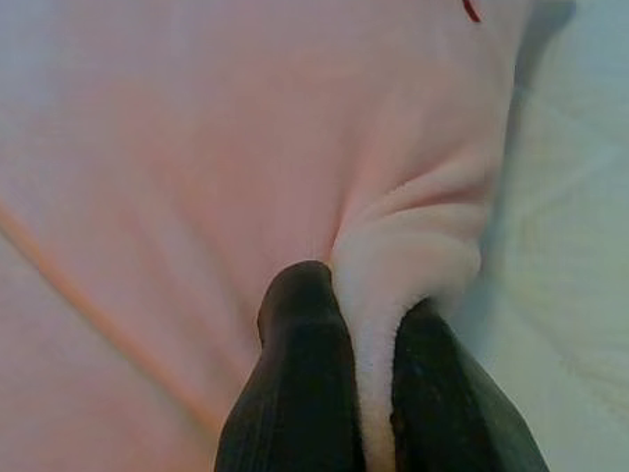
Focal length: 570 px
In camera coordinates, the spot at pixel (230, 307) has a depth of 10 cm.
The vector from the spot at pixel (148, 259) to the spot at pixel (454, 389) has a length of 7 cm.
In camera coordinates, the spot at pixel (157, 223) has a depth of 11 cm.
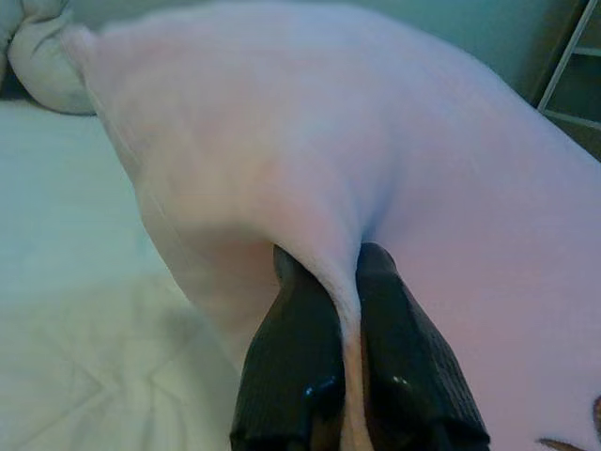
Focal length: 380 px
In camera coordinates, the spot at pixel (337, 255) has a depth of 7 cm.
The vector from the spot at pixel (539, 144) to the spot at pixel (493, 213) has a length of 6 cm.
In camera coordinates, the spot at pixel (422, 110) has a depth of 15 cm.
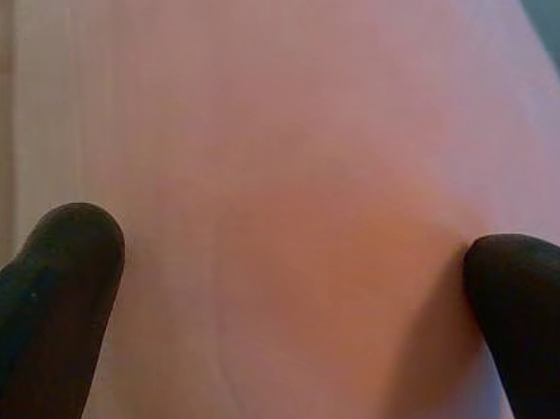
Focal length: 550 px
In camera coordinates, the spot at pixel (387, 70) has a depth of 12 cm.
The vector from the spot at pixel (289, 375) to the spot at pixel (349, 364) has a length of 1 cm.
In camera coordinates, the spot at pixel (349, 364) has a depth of 9 cm.
